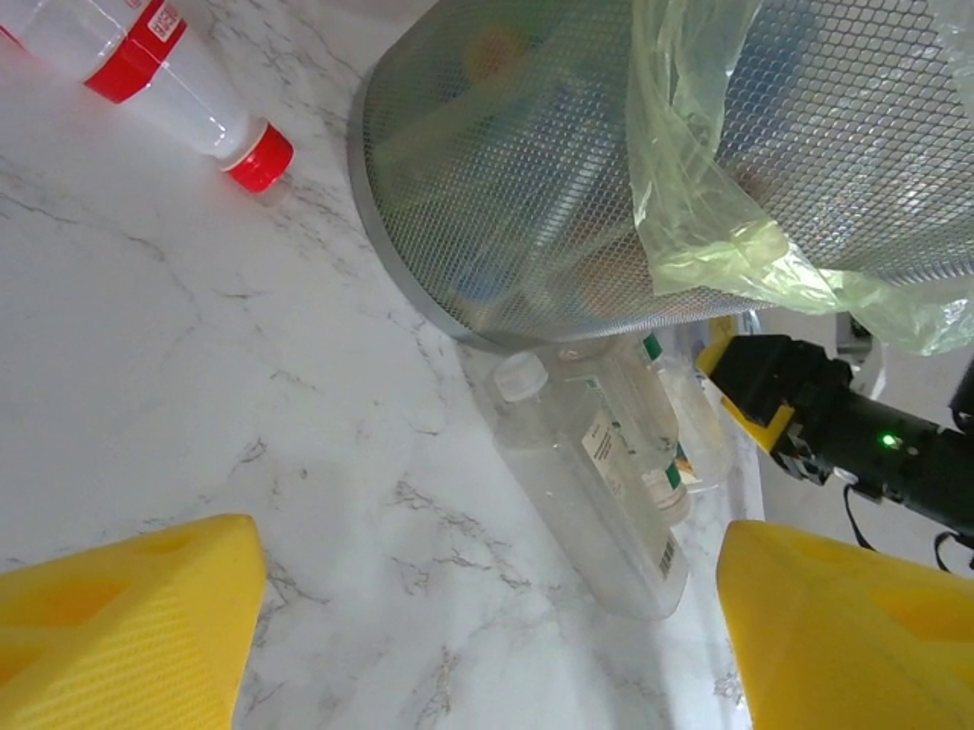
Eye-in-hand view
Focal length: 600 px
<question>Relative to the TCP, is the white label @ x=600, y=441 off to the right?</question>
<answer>Yes</answer>
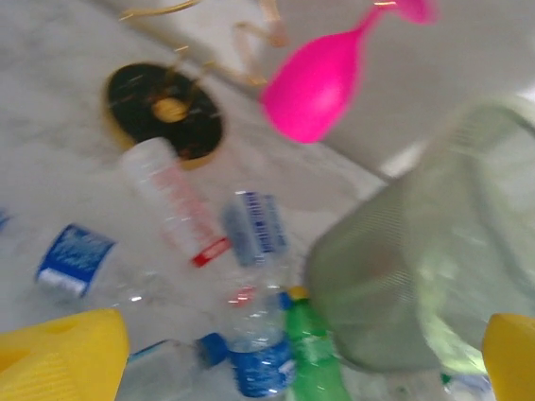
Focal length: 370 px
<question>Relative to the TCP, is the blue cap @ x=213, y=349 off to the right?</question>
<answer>No</answer>
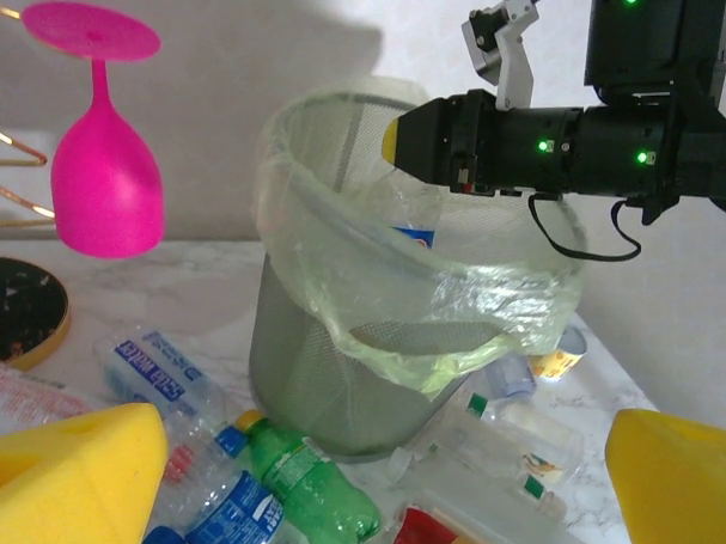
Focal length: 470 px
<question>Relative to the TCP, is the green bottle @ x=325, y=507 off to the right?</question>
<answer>No</answer>
